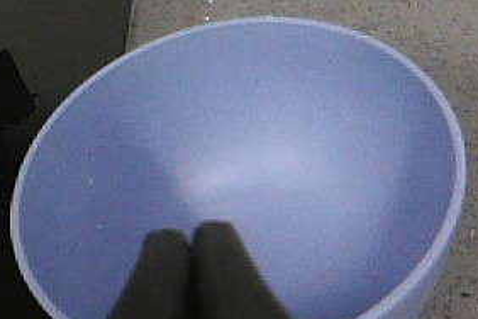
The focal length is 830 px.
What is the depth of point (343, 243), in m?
0.323
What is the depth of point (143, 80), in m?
0.332
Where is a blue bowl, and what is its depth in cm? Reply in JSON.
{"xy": [289, 129], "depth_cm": 35.5}
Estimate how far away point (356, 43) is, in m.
0.312
